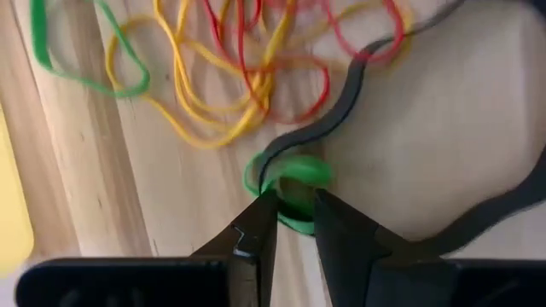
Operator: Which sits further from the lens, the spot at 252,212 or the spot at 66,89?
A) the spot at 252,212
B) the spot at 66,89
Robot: B
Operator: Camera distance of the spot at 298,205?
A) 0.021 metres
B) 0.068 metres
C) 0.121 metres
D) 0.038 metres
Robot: C
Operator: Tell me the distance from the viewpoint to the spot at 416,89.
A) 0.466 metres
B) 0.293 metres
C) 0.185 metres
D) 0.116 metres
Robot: D
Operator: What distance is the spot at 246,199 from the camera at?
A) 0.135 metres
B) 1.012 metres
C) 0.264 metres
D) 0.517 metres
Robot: A
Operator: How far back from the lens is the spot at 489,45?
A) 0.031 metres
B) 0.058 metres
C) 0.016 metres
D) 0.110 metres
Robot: D
